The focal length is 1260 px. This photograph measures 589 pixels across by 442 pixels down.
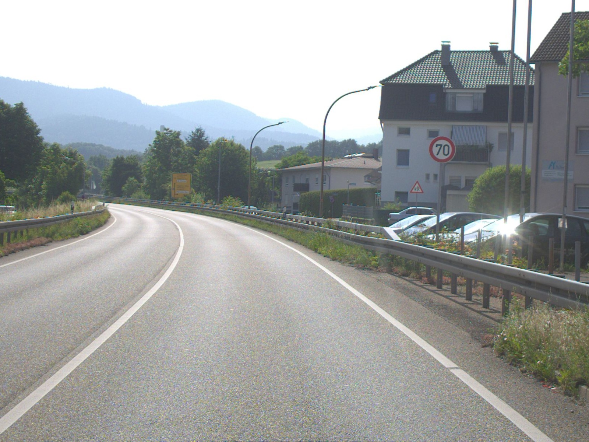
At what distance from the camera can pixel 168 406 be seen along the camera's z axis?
30.6ft

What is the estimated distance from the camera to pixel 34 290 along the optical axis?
2102 centimetres

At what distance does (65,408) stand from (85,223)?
44222 mm

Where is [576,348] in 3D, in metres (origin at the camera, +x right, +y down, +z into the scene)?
(2.40, 1.08, 10.77)

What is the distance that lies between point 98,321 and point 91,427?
7284mm

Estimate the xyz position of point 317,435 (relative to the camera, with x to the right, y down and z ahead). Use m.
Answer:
(0.15, 1.39, 8.27)

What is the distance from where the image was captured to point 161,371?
11.3m

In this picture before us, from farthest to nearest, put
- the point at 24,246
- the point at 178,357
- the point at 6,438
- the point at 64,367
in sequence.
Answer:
1. the point at 24,246
2. the point at 178,357
3. the point at 64,367
4. the point at 6,438

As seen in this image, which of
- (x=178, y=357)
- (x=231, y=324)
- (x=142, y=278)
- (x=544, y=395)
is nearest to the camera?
(x=544, y=395)

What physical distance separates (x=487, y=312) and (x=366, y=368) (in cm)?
684

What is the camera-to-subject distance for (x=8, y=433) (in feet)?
26.9

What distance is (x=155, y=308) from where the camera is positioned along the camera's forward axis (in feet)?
58.3

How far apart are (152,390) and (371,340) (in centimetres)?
436

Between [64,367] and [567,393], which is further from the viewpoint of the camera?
[64,367]

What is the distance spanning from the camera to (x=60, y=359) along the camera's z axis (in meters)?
12.0

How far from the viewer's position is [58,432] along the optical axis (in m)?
8.26

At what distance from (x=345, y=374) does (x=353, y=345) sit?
243cm

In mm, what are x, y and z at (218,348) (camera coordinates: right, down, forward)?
(-776, 1298, 12958)

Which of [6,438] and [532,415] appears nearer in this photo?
[6,438]

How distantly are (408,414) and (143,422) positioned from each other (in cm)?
191

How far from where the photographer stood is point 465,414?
9.06 m

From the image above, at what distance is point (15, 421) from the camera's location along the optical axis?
8627 millimetres
